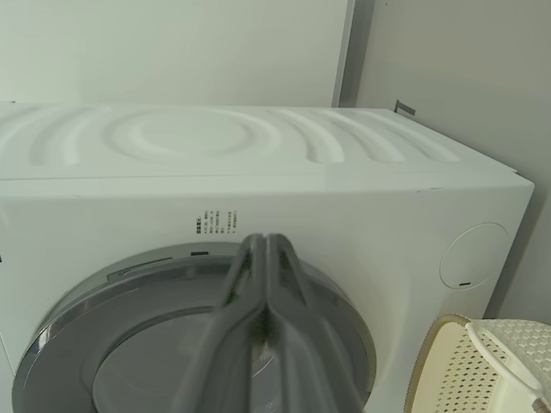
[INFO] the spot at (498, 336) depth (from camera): 47.5 centimetres.
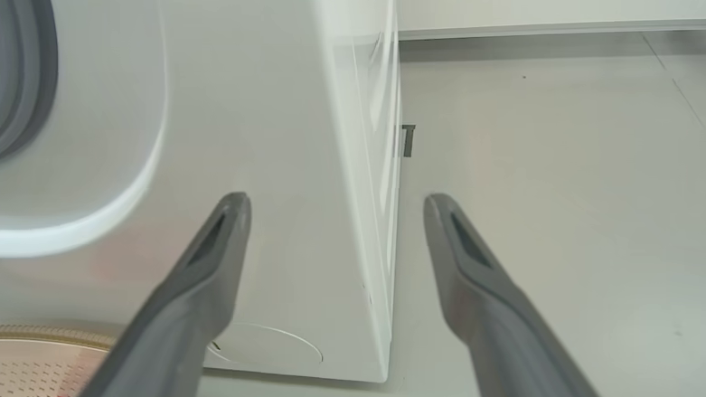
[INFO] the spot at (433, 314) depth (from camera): 52.0 centimetres.
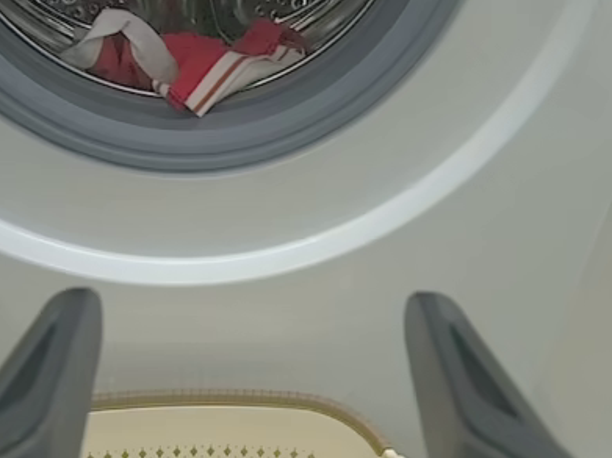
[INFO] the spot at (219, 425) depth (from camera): 53.3 centimetres.
